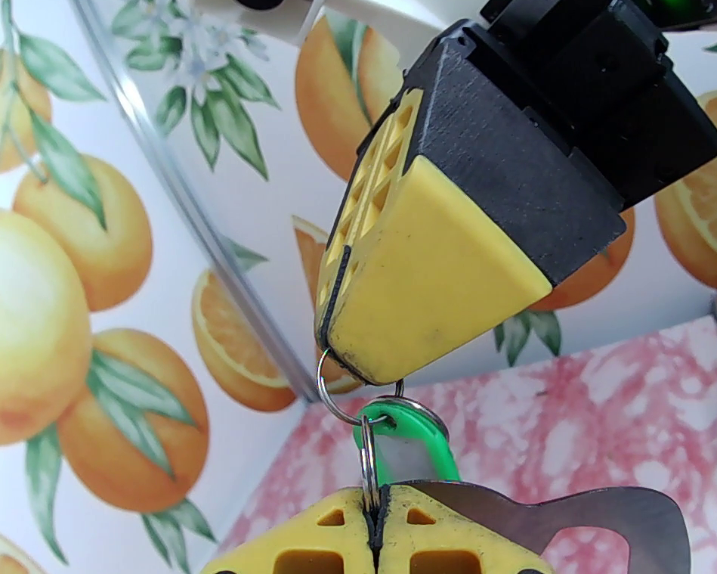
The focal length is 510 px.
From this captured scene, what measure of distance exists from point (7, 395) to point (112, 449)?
0.17 meters

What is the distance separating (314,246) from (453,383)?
30.3 centimetres

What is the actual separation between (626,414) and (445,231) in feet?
1.82

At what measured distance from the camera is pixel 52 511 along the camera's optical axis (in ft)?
1.68

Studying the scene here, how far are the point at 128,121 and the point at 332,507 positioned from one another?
844 mm

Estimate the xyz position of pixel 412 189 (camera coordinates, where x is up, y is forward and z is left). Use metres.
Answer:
(0.017, 0.087, -0.009)

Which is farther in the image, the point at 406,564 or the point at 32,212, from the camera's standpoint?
the point at 32,212

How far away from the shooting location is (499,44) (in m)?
0.12

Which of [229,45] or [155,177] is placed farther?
[155,177]

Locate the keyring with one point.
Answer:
(368, 463)

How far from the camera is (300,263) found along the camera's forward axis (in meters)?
0.83

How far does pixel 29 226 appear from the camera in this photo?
587 mm

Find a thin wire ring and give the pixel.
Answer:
[319, 386]

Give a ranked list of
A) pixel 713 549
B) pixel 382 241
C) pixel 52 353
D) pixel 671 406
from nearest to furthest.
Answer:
pixel 382 241 → pixel 713 549 → pixel 671 406 → pixel 52 353

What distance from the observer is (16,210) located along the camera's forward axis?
0.57 meters

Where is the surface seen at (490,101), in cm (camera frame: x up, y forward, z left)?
(3.9, 10.0, -2.8)

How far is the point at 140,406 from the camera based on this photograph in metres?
0.68

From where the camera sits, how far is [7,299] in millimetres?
540

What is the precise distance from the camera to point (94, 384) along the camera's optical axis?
622 millimetres
